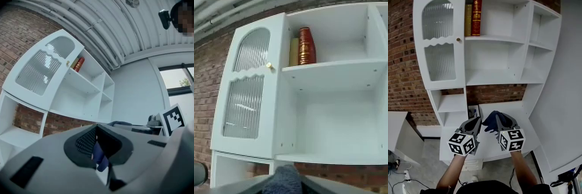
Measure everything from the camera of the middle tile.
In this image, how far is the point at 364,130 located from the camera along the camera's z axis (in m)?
0.552

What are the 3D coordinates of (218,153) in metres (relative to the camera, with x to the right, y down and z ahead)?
(-0.300, 0.224, 0.476)

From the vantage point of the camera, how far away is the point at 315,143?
605mm

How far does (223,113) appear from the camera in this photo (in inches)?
20.33

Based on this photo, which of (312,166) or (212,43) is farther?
(212,43)

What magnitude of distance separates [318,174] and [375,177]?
0.938 ft

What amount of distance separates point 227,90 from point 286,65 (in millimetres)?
277

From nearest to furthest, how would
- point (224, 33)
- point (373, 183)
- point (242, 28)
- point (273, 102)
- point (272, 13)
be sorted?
point (273, 102), point (373, 183), point (242, 28), point (272, 13), point (224, 33)

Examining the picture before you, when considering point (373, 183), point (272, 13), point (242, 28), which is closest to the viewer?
point (373, 183)

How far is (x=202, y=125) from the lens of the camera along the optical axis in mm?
994

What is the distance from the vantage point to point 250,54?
0.587 meters

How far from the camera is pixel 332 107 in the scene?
63.8 centimetres

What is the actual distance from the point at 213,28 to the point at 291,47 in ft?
4.841

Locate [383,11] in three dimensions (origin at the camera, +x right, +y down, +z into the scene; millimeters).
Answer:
(419, -403, 496)

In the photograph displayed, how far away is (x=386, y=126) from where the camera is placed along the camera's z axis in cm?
42.4

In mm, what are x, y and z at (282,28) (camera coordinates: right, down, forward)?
(-37, -307, 571)

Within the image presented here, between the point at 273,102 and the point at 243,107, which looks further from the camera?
the point at 243,107

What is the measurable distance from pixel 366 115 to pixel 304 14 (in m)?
0.565

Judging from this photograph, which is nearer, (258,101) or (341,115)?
(258,101)

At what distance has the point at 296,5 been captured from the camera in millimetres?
1126

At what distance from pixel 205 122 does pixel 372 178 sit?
1.225 metres

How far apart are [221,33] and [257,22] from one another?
1.065 meters

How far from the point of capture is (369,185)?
0.500 m
